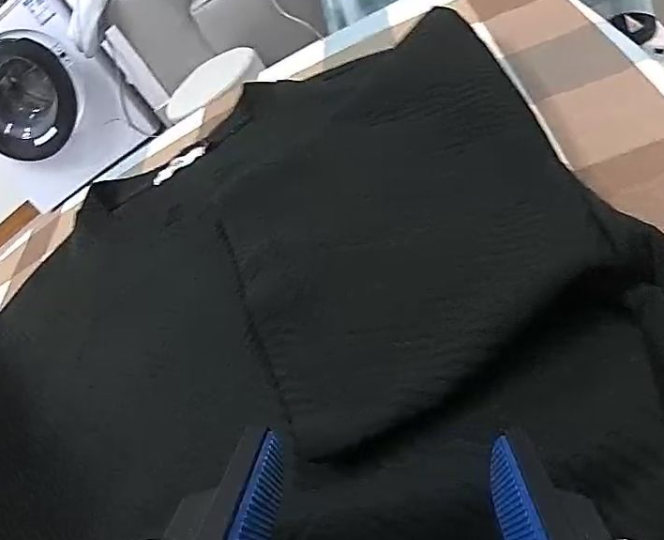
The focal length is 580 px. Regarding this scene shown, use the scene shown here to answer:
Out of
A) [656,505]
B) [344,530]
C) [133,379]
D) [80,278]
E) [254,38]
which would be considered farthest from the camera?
[254,38]

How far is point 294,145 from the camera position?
38.4 centimetres

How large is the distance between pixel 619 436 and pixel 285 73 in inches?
17.81

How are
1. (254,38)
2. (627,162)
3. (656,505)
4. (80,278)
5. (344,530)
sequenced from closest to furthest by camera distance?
(656,505) < (344,530) < (627,162) < (80,278) < (254,38)

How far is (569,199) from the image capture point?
0.727ft

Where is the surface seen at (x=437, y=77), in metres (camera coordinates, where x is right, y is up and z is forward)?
(0.065, 0.123, 0.346)

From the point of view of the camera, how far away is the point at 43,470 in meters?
0.292

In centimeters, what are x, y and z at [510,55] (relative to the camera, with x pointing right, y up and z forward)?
(11.8, 14.6, 35.5)

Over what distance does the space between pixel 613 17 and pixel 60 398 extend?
1.163 metres

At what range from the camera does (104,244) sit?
44.8 centimetres

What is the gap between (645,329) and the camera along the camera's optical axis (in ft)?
0.588

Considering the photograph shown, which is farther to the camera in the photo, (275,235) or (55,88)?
(55,88)

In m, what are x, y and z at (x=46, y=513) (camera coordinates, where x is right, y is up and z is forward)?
(-0.162, -0.132, 0.270)

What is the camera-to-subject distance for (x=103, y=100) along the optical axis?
6.379 ft

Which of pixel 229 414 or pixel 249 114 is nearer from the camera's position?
pixel 229 414

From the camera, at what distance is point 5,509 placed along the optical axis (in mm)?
281

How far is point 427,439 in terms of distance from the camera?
0.199m

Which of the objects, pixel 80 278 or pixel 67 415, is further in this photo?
pixel 80 278

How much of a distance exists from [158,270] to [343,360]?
184 mm

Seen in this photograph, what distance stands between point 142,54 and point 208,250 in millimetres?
1510

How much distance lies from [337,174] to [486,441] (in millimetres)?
191

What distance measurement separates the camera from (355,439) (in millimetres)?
208

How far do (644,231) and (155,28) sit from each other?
5.434 feet
